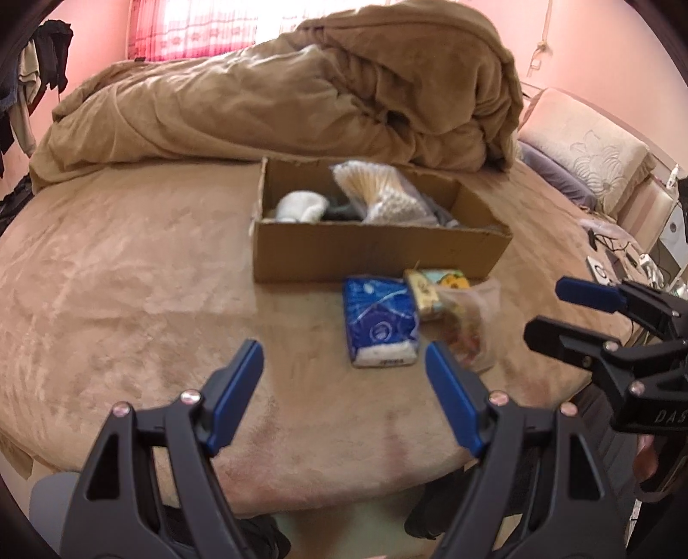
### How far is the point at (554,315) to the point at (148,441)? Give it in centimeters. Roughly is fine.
39 centimeters

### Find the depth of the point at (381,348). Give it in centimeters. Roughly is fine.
19 centimeters

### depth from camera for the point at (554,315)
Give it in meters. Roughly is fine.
0.26 meters

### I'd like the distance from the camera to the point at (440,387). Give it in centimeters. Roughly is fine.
10 centimeters

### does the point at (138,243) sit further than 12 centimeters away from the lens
Yep

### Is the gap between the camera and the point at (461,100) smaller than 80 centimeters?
Yep

